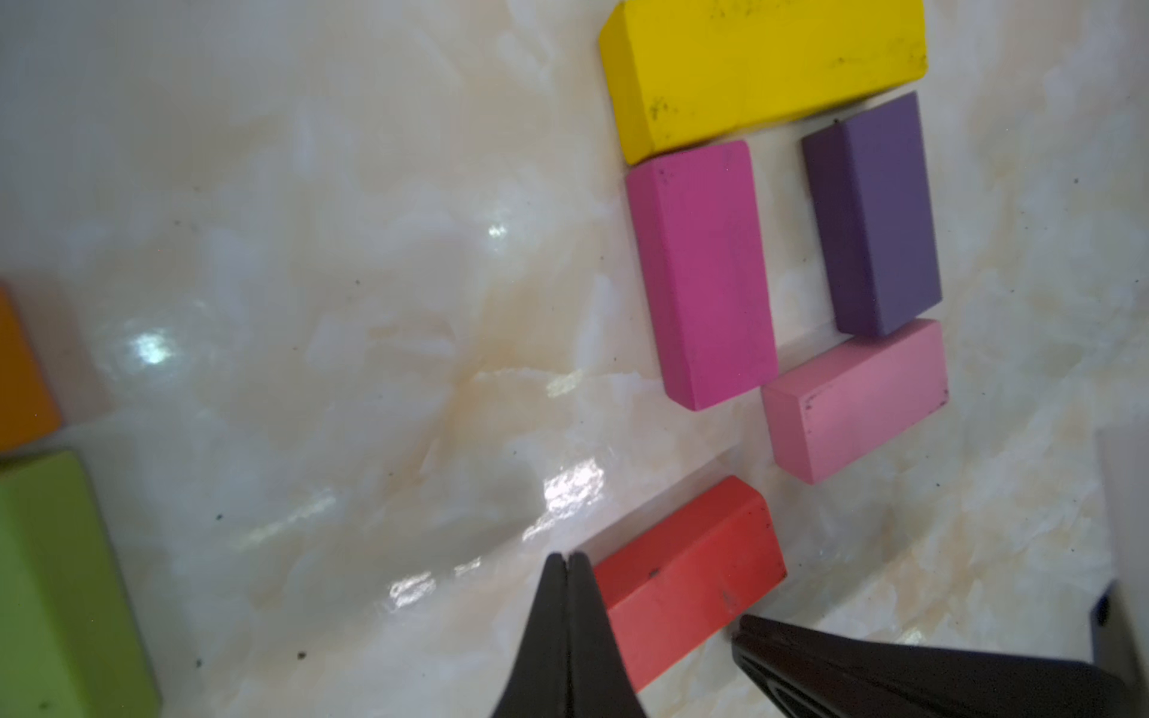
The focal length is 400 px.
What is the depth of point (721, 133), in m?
0.097
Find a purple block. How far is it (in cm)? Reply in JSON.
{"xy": [871, 218], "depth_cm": 11.3}
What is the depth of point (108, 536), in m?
0.082
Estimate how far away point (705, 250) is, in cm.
9.8
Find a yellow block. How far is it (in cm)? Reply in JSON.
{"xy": [764, 68], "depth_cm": 9.6}
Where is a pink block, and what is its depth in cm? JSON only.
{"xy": [854, 404], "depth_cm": 12.1}
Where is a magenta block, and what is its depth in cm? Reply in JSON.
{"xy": [703, 274], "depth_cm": 9.9}
